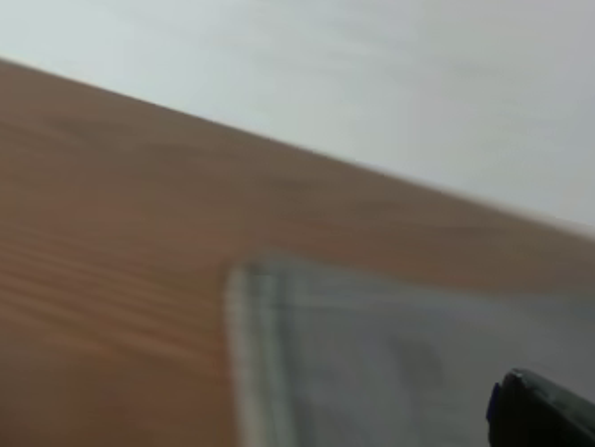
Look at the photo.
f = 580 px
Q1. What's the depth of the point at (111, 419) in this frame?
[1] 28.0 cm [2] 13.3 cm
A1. 1

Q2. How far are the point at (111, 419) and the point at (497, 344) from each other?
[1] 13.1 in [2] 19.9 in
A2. 1

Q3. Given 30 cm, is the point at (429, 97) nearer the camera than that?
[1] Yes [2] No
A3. 2

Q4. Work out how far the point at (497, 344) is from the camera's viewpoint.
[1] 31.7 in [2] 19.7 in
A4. 2

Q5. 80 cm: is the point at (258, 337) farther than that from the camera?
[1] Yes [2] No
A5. 2

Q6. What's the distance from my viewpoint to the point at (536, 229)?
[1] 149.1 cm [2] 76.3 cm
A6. 2

